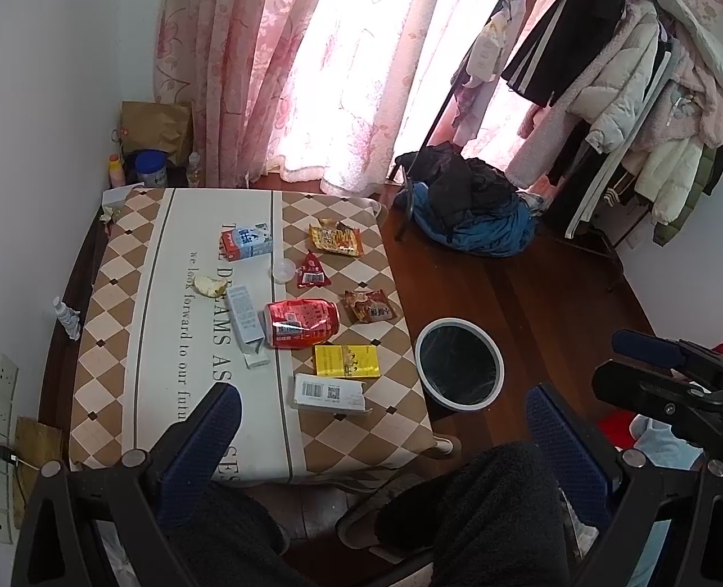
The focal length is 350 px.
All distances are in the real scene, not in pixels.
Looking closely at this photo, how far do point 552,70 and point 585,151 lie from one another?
403mm

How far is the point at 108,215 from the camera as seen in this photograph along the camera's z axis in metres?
0.972

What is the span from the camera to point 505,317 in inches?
51.26

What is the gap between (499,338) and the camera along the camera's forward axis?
123.0 centimetres

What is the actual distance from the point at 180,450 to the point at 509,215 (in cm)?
142.8

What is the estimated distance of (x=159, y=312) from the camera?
0.500 metres

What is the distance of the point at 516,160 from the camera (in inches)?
44.80

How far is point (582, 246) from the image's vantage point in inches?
65.41

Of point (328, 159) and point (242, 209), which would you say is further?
point (328, 159)

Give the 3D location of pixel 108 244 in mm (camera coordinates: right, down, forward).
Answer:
(-495, -90, 536)

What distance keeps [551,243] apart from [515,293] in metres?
0.576

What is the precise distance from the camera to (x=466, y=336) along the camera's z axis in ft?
2.925

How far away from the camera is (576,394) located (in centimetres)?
116.7

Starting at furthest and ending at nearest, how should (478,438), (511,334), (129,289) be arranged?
(511,334)
(478,438)
(129,289)

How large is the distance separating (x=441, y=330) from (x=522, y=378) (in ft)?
1.707

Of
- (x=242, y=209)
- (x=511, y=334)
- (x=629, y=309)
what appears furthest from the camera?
(x=629, y=309)

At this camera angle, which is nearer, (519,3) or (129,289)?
(129,289)

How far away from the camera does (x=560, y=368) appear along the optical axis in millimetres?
1222

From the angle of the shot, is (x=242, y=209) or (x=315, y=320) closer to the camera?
(x=315, y=320)

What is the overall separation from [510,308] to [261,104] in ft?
4.042

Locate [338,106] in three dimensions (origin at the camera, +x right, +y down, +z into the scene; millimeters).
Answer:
(-92, -688, 1140)

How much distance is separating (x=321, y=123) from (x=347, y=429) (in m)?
1.135

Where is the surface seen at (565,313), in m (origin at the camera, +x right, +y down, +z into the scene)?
(0.955, 0.100, 1.418)
